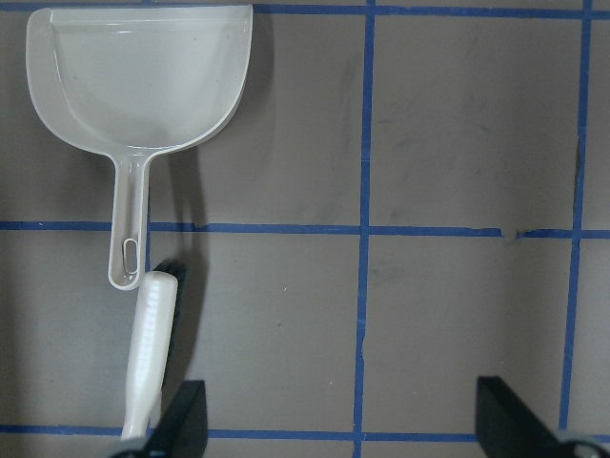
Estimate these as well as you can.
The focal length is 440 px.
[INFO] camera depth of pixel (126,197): 415 millimetres.
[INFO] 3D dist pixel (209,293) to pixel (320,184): 175 millimetres.
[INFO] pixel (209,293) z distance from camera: 498 millimetres.
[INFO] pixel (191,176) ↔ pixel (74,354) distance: 243 millimetres.
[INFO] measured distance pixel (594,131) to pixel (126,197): 496 millimetres.
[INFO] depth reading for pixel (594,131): 484 millimetres.
